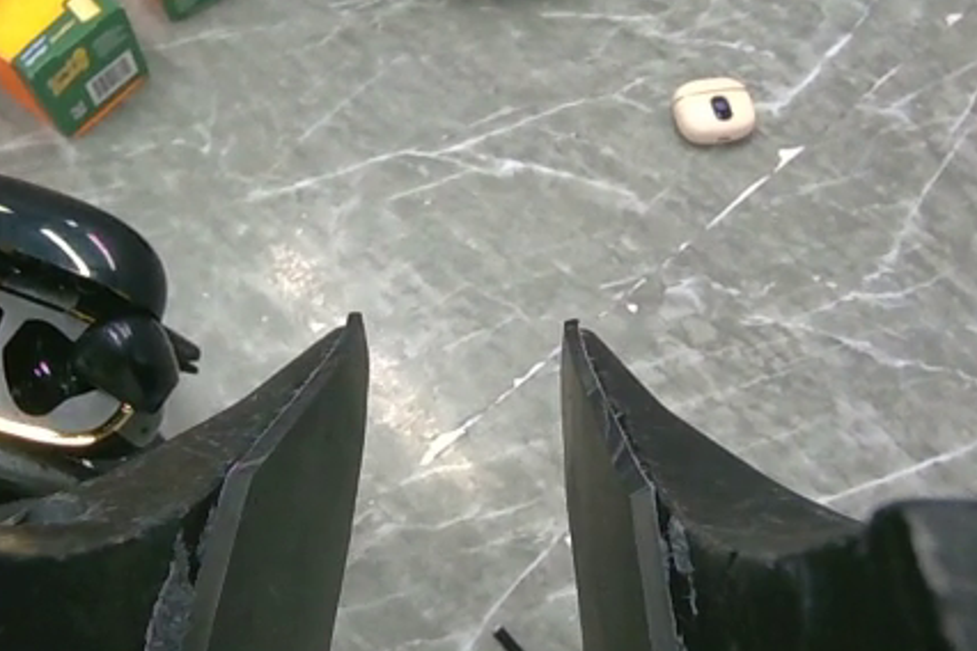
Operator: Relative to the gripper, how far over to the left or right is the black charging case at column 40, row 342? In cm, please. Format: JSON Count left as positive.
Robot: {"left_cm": 7.6}
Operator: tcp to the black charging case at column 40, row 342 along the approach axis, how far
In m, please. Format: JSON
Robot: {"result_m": 0.007}
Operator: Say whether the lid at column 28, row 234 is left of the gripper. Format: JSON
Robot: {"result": true}
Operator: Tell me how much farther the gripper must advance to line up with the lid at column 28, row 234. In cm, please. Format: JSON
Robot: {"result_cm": 1.4}
